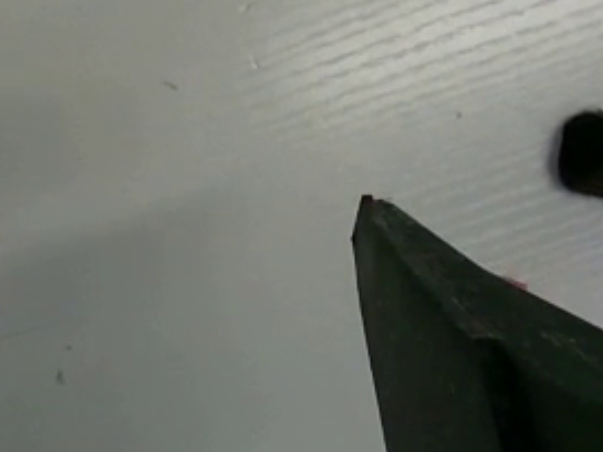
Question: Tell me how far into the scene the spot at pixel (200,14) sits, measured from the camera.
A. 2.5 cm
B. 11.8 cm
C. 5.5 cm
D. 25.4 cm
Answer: D

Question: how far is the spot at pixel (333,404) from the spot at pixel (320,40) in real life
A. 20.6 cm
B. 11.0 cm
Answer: B

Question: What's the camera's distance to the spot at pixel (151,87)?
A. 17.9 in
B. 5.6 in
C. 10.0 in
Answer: C

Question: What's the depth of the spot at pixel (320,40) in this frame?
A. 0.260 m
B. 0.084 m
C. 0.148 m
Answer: A

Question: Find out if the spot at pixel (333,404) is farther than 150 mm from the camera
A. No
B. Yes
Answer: B

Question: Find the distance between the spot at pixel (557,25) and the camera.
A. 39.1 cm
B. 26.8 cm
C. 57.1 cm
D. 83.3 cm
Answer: B

